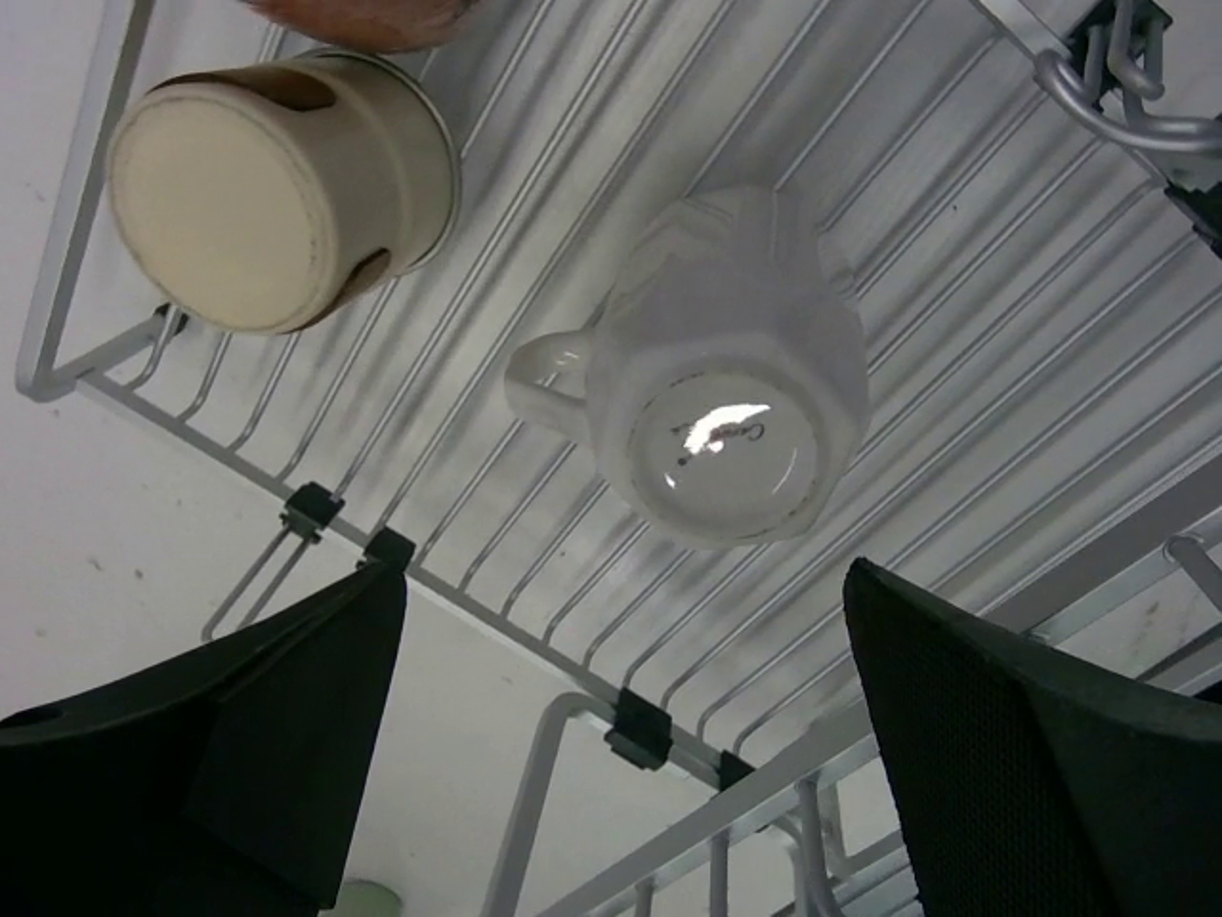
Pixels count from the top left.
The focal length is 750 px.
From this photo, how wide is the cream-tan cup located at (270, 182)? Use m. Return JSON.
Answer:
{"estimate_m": 0.070}
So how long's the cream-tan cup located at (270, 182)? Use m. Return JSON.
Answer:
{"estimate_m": 0.106}
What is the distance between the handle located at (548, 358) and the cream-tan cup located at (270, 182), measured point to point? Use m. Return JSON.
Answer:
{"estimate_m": 0.105}
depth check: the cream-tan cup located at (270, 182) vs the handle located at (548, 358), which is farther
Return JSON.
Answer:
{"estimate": "handle"}
